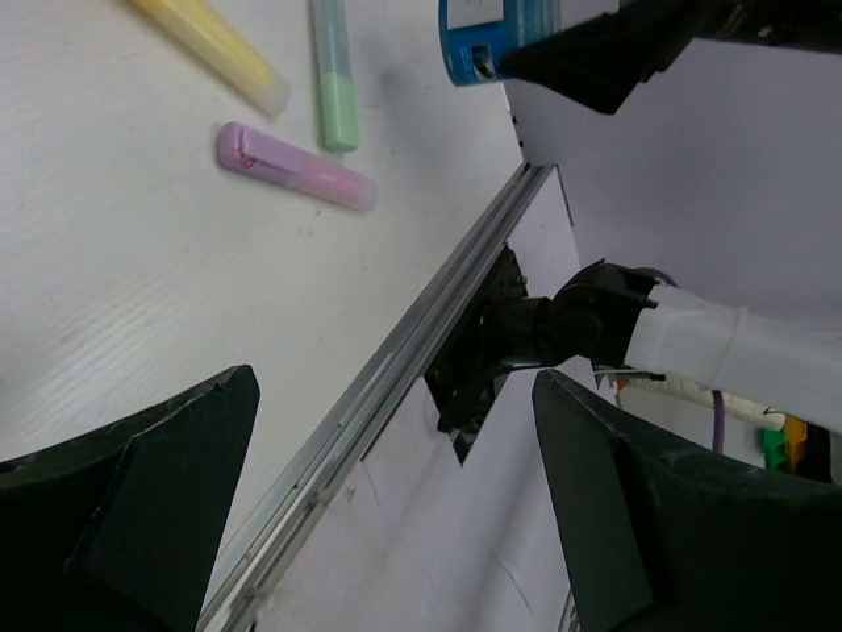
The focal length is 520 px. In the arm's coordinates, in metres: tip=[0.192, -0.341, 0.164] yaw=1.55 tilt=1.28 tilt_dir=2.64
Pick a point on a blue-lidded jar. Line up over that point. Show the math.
Blue-lidded jar: pixel (471, 49)
Spot straight below the gripper: (129, 381)
Offset right in the picture ≈ 0.148 m
Offset up in the picture ≈ 0.210 m
Picture right, in the arm's axes = (cos(yaw), sin(yaw)) = (cos(1.55), sin(1.55)) = (0.021, 1.000)
Picture up, in the arm's axes = (-sin(yaw), cos(yaw)) = (-1.000, 0.021)
Move = offset right × picture right + offset up × picture up = 0.148 × (0.021, 1.000) + 0.210 × (-1.000, 0.021) = (-0.207, 0.152) m
Target = tip + move = (0.192, -0.341) + (-0.207, 0.152) = (-0.015, -0.189) m
Distance to move = √((-0.207)² + 0.152²) = 0.257 m
Already lined up (within 0.02 m)? 0.257 ≥ 0.02, so no
